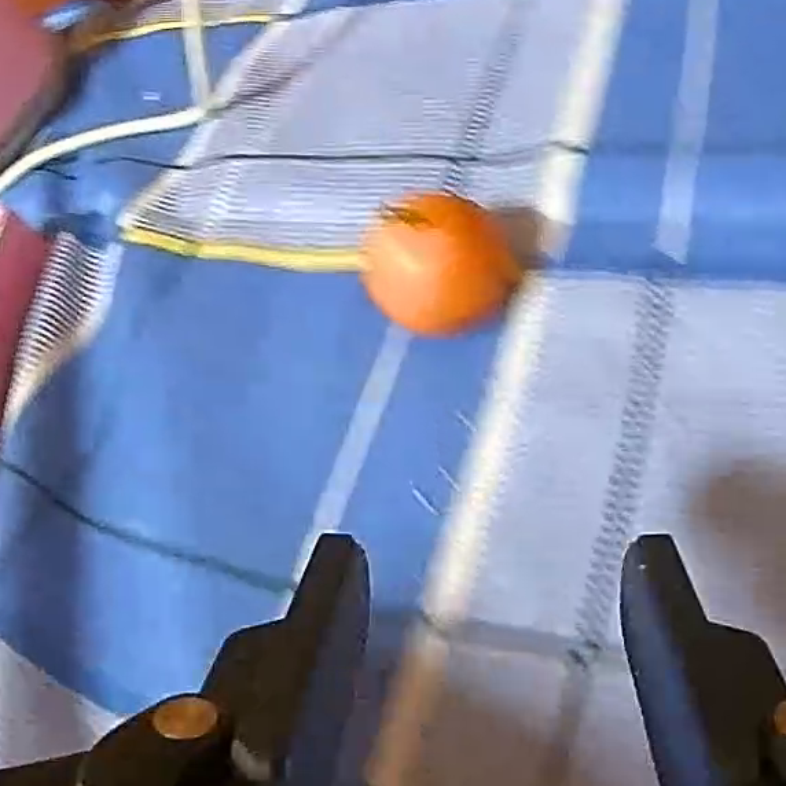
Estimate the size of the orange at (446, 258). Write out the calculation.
Actual size ≈ 4.1 cm
Endpoints: (370, 293), (504, 232)
Size in pixels = √((504 - 370)² + (293 - 232)²) = 147 px
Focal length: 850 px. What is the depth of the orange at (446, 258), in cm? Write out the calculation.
Distance = focal length × actual size / size in pixels = 850 × 4.1 / 147 = 23.7 cm
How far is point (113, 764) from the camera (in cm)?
6.7
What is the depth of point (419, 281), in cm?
22.8
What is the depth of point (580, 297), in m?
0.236
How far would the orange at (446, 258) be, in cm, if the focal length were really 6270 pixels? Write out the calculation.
Distance = focal length × actual size / size in pixels = 6270 × 4.1 / 147 = 174.9 cm
